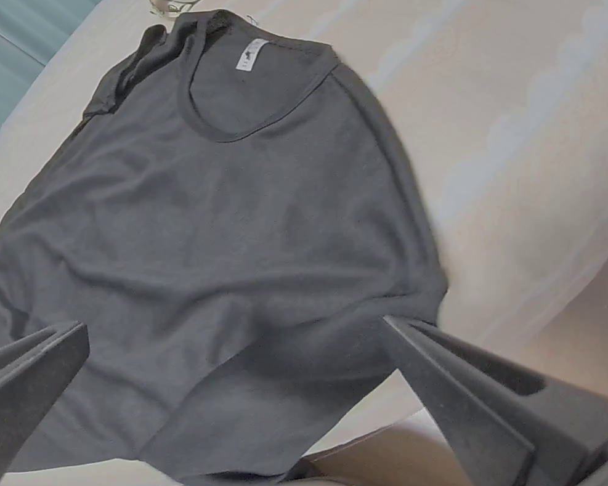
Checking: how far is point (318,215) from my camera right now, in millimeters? 157 mm
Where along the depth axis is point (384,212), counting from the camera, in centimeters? 14.1 cm
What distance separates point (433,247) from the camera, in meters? 0.131 m
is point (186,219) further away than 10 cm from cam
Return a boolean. True
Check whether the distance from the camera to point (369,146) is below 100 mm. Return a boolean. False
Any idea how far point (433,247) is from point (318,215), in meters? 0.055 m
